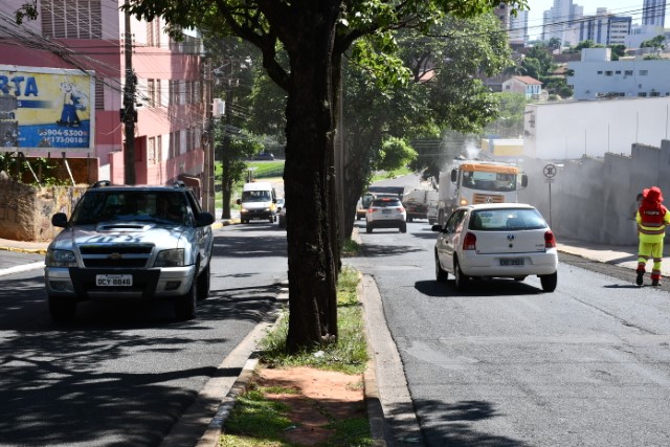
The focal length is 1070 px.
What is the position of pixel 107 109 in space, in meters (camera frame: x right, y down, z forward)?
(-9.72, -4.87, 45.47)

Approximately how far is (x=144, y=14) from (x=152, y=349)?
5.92 metres

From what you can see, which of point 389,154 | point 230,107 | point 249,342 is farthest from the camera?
point 389,154

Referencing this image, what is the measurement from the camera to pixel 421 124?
1544 inches

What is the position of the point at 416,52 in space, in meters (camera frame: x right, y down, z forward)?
(2.89, -6.08, 37.97)

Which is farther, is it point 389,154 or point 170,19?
point 389,154

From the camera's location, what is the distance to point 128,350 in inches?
464

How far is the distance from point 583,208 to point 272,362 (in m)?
37.0

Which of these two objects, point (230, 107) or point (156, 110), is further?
point (230, 107)

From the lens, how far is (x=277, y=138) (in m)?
46.4

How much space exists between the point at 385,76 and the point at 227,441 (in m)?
11.6

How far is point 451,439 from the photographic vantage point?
796 cm

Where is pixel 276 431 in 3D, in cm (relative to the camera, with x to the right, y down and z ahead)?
(-43, 154, 788)

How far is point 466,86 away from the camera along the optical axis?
3850 cm

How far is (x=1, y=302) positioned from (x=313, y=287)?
7.29 m

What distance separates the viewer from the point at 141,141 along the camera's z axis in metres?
51.0

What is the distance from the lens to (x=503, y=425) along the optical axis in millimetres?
8289

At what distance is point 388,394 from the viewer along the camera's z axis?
9875 millimetres

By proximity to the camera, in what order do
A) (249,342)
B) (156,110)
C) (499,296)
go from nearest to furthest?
(249,342), (499,296), (156,110)

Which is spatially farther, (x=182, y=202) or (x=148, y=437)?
(x=182, y=202)

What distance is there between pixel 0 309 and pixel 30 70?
2260 centimetres

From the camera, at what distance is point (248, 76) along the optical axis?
66.2 meters

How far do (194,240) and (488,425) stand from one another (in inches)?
273
